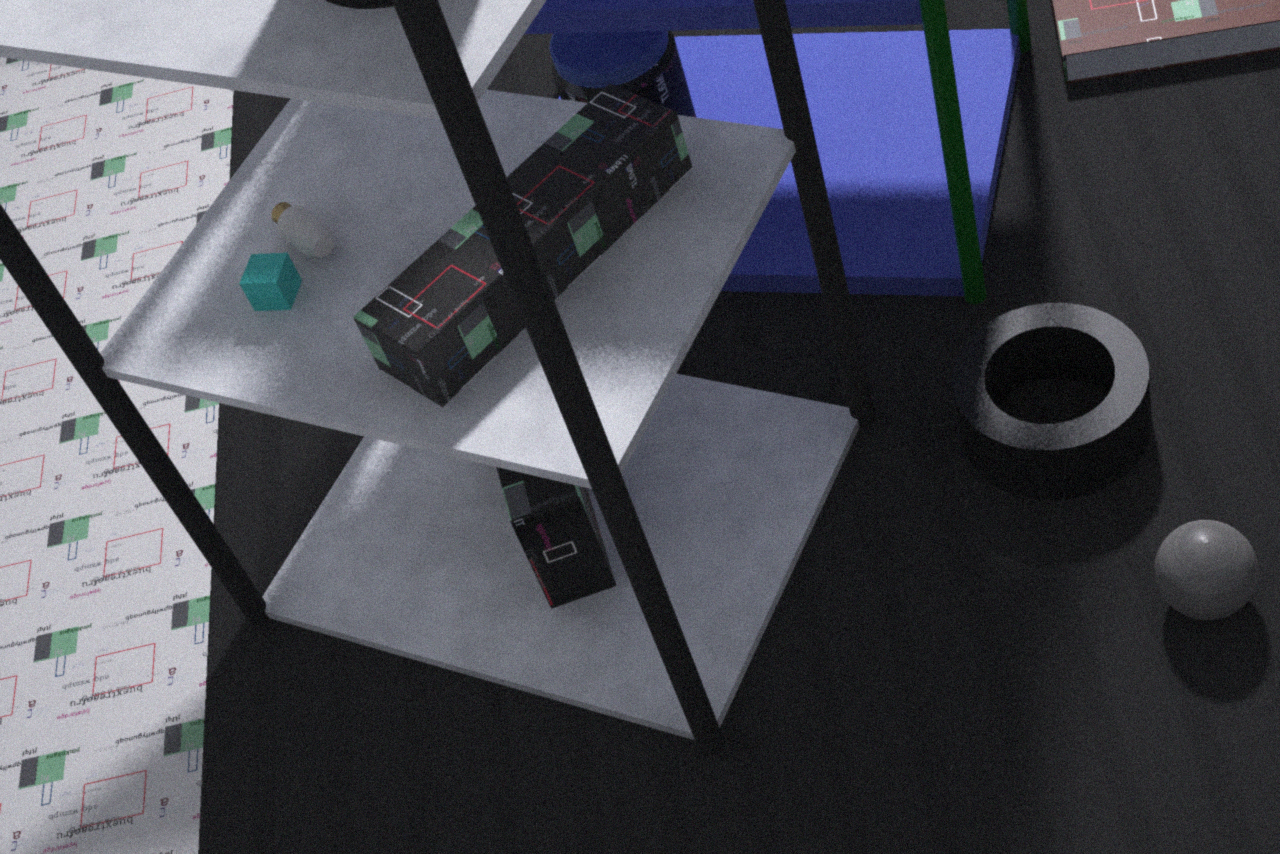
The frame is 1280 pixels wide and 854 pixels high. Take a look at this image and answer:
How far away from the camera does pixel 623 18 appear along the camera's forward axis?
1147mm

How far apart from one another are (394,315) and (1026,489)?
40.6 cm

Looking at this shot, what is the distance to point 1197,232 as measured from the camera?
4.112 feet

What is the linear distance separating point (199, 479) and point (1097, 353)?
1.448 metres

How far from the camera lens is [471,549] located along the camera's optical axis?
1.216 m

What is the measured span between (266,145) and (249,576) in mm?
288

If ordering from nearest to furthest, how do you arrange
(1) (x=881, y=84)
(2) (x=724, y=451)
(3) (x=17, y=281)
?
(3) (x=17, y=281) → (2) (x=724, y=451) → (1) (x=881, y=84)

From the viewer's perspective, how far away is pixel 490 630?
1172 mm

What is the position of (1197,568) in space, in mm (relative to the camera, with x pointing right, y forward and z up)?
(298, 1036, -76)

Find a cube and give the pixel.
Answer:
(270, 281)

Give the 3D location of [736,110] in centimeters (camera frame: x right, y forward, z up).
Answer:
(7.0, 140.7, 23.0)

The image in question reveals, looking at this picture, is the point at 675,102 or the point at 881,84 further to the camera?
the point at 881,84

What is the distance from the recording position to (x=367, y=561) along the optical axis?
1229mm

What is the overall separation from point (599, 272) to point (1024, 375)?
0.327 meters

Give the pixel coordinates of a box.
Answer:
(565, 228)

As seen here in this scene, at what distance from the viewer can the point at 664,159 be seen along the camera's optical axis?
3.338 feet

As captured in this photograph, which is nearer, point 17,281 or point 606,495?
point 606,495

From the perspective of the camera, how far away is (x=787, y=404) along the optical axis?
123.1 cm

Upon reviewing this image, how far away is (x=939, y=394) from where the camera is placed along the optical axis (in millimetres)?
1218
